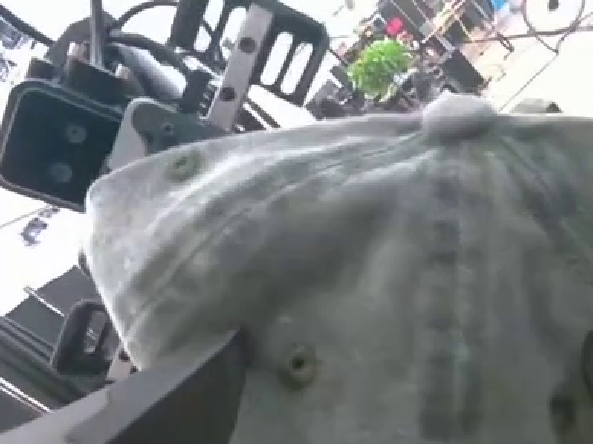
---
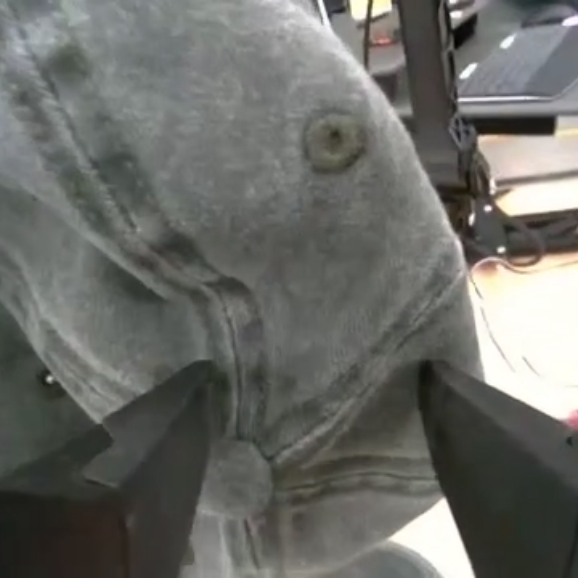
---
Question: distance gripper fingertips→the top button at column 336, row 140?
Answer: 50 mm from the fingertips.

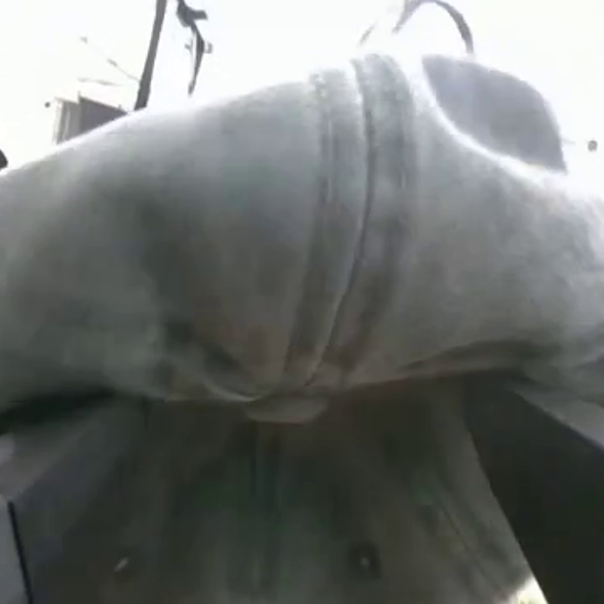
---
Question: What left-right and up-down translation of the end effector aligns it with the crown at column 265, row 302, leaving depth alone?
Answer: Shift 8 mm left and 28 mm up.

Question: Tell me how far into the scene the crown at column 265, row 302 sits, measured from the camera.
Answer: Its depth is about 76 mm.

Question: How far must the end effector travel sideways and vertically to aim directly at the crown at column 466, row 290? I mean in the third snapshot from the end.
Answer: That's 8 mm right and 17 mm up.

